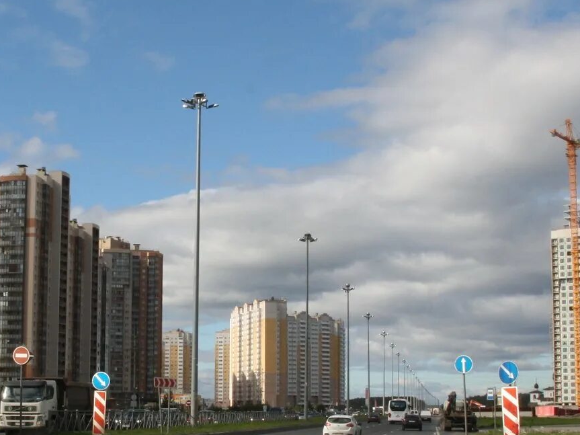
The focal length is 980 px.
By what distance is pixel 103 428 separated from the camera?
34.5 m

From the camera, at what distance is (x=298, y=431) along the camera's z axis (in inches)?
2472

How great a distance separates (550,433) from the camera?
45.5 meters

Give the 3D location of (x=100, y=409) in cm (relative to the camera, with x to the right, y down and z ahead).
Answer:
(-676, 685, 3431)

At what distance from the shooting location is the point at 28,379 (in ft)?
129

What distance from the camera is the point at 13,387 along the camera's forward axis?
39253mm

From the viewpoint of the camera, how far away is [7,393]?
1537 inches

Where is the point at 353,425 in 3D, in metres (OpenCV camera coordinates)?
(2.91, 9.74, 46.07)

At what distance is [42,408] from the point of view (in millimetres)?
38588

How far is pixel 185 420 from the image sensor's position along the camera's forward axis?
56440 millimetres

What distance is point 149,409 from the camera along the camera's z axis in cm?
6281
